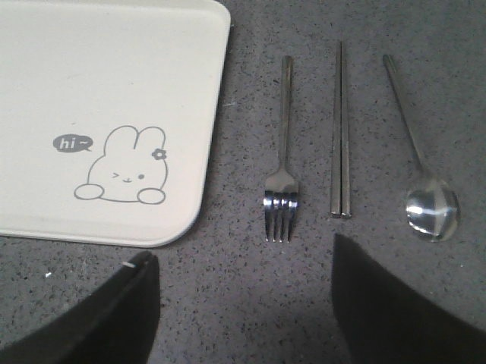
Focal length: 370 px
If the image's left-right axis were reversed, which side of the spoon near (430, 204) would the fork near (281, 202) be on: right or left?
right
In the camera image, which one lacks the other on its left side: the fork near (281, 202) or the spoon near (430, 204)?
the fork
